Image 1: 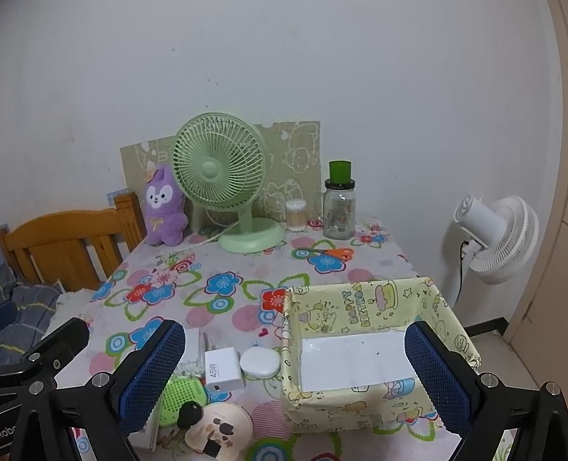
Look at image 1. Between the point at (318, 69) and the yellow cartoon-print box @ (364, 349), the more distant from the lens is the point at (318, 69).
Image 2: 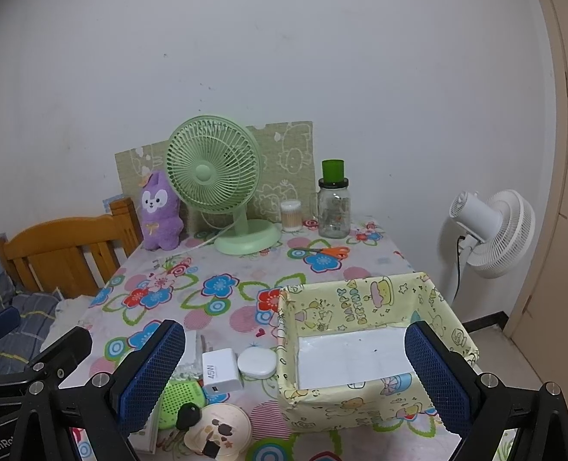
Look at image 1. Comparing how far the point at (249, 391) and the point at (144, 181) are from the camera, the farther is the point at (144, 181).
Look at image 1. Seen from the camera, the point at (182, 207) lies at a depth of 69.0 centimetres.
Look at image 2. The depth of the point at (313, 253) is 58.8 centimetres.
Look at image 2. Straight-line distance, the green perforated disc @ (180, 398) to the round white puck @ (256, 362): 11.4 centimetres.
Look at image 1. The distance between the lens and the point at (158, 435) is 21.9 centimetres.
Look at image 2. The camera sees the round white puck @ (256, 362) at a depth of 30.9 centimetres.
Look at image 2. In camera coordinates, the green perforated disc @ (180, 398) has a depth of 26.8 centimetres.
